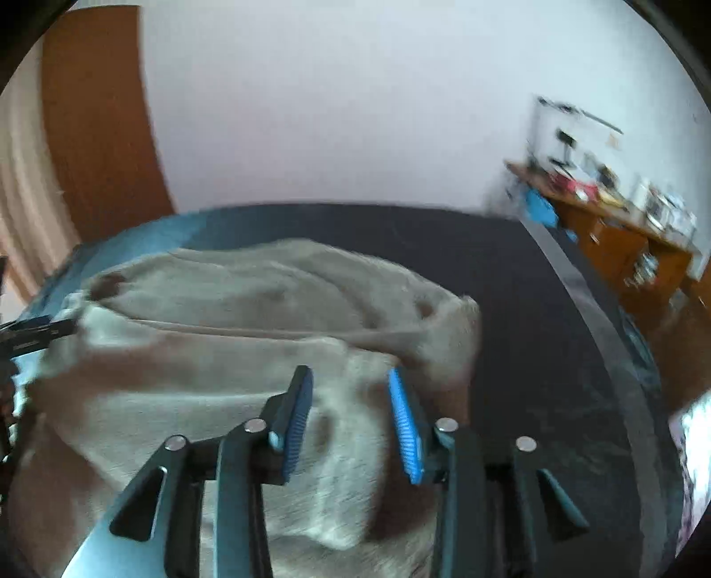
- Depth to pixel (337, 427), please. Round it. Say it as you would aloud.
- five inches
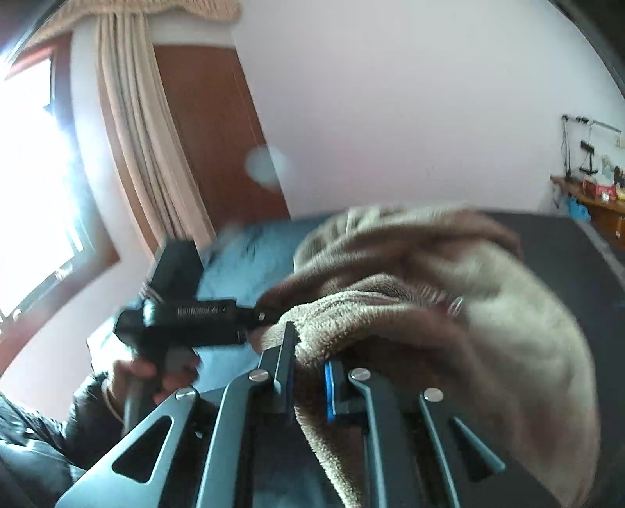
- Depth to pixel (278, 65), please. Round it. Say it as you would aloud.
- fifty-three inches
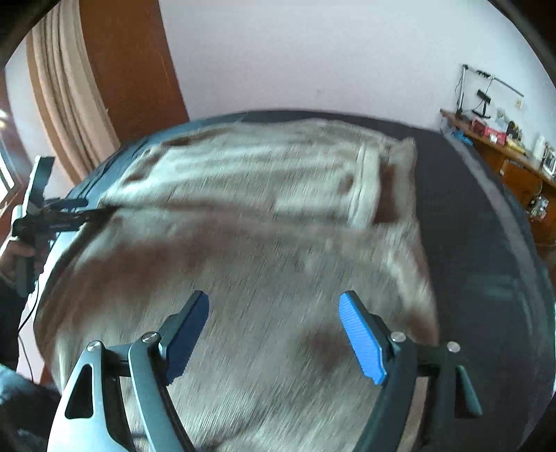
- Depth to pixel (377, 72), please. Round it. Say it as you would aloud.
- thirty-eight inches
